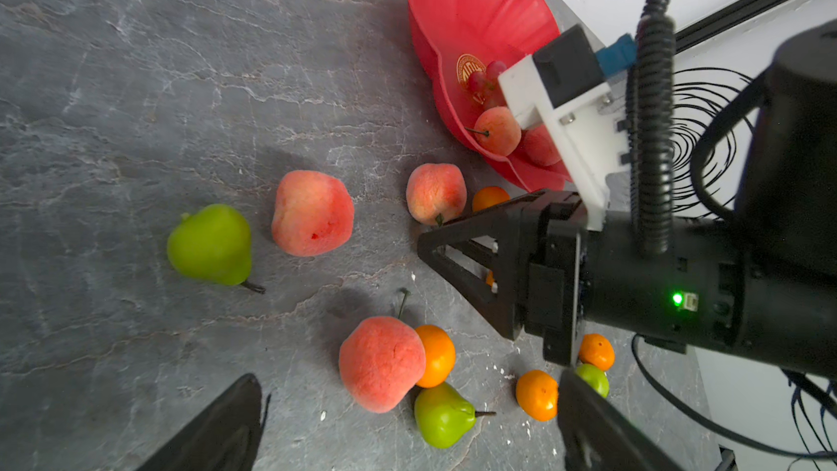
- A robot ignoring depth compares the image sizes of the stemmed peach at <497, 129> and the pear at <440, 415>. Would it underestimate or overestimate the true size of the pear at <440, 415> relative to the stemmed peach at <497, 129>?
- overestimate
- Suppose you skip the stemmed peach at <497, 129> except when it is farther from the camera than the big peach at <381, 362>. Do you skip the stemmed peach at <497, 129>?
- no
